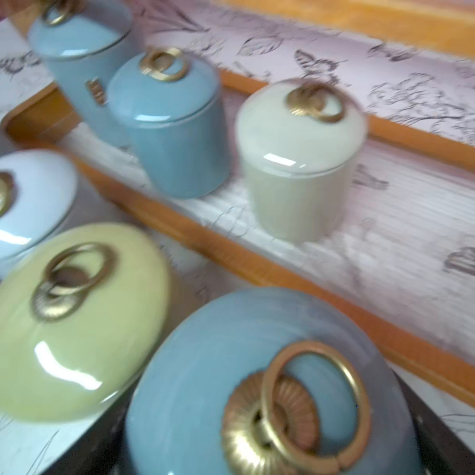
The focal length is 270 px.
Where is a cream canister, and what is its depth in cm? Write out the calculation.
Location: (301, 122)
Edge pixels: (237, 141), (351, 176)
Apparent span = √((351 - 237)² + (176 - 141)²) = 119 px
Actual span ≈ 6.8 cm
Depth = focal length × actual span / apparent span = 270 × 6.8 / 119 = 15.4 cm
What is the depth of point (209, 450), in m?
0.061
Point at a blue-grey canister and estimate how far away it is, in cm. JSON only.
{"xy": [164, 90], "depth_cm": 16.3}
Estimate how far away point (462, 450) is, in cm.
6.1
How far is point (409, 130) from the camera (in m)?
0.242
